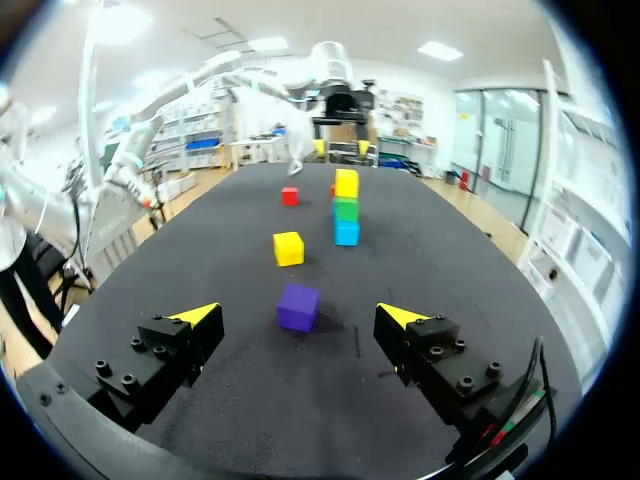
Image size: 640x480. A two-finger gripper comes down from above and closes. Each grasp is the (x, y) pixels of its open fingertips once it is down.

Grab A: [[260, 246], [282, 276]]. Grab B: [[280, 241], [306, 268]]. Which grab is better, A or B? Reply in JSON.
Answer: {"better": "B", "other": "slips"}

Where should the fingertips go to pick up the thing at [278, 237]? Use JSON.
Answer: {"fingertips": [[268, 256], [309, 252]]}

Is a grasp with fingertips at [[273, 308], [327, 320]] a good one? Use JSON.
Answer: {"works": true}

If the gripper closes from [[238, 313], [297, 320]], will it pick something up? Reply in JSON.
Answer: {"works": false, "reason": "finger_hits_object"}

